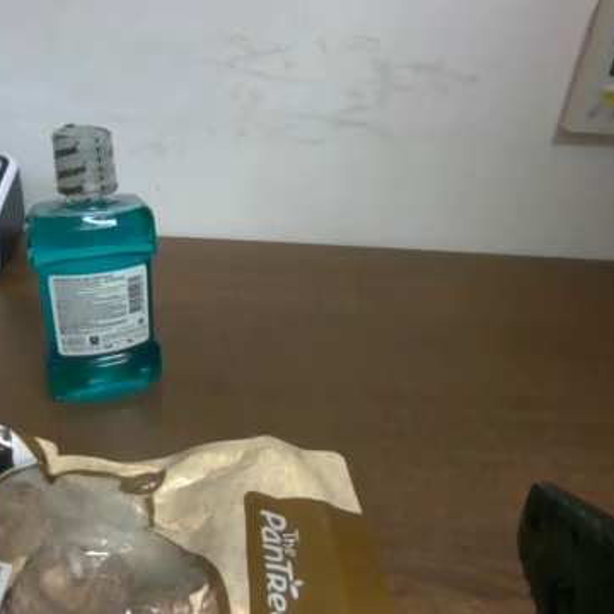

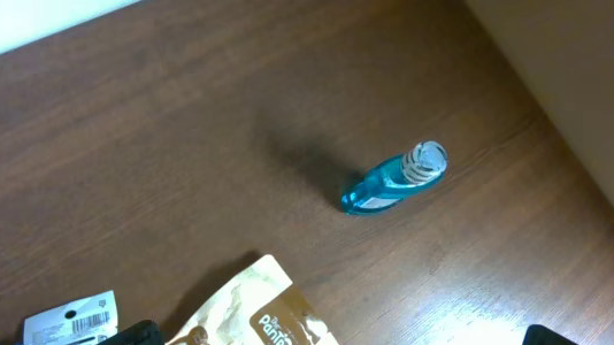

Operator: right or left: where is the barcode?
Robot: left
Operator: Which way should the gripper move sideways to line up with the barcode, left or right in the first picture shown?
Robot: left
